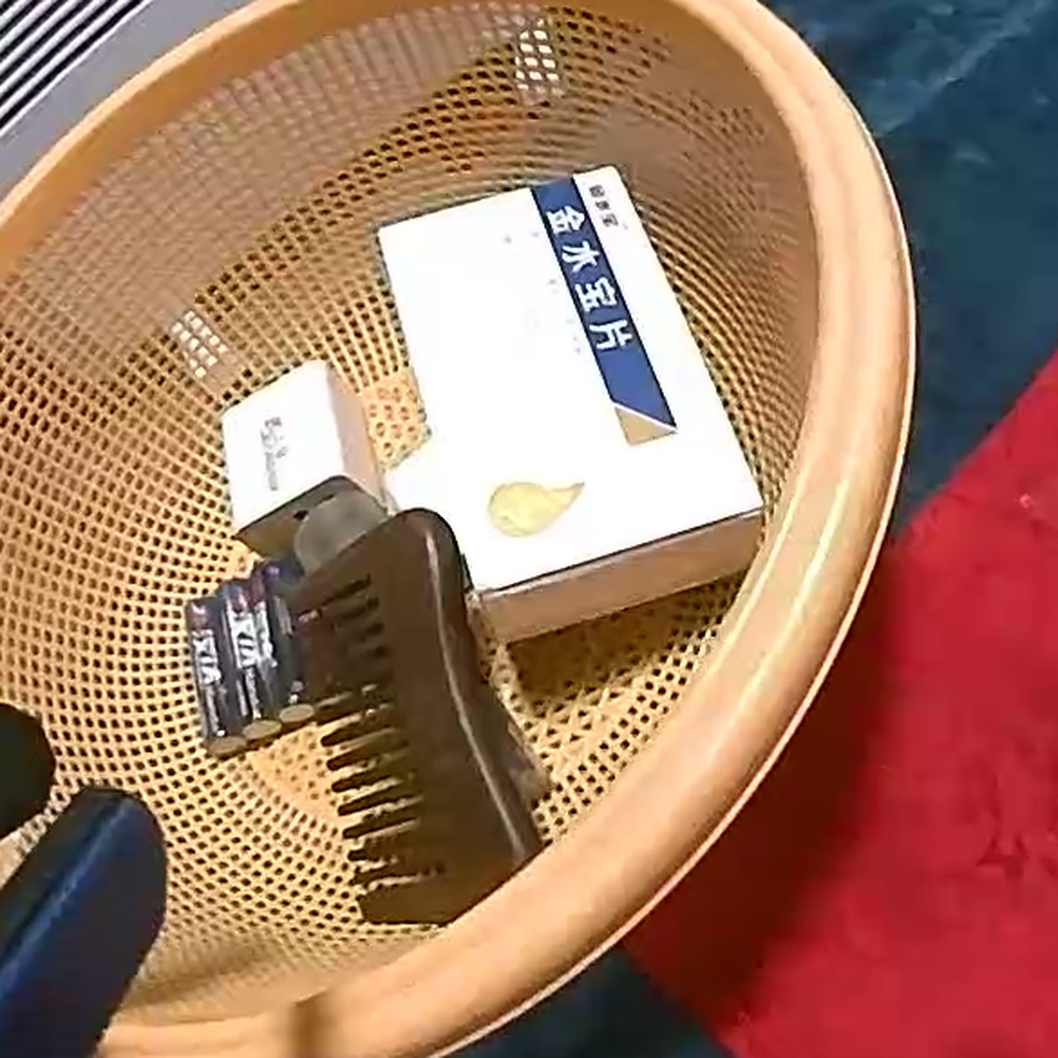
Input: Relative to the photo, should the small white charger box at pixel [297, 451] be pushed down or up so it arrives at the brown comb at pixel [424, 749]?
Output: down
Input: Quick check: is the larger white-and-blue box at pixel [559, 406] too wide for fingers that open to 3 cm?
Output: yes
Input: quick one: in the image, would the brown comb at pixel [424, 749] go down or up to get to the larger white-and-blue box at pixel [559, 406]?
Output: up
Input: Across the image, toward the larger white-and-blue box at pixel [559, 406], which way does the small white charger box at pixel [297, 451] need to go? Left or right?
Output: right
